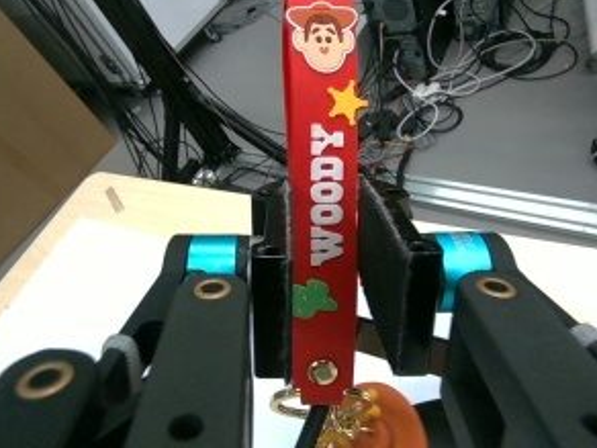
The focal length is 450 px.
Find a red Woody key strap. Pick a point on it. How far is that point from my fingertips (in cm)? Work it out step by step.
Where the fingertips would meet: at (314, 228), depth ≈ 11.2 cm
Red Woody key strap: at (319, 54), depth ≈ 9.0 cm
Forward = object depth - fingertip depth = 9.0 - 11.2 = -2.2 cm
Right of the fingertips ≈ -0.1 cm
Down from the fingertips ≈ -3.6 cm
Total distance = sqrt(forward^2 + right^2 + down^2) = sqrt((-2.2)^2 + (-0.1)^2 + (-3.6)^2) = 4.2 cm
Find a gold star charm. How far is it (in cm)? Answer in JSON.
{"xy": [350, 103], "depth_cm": 9.2}
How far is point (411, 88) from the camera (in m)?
1.391
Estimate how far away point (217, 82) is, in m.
2.018
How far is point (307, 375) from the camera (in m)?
0.103
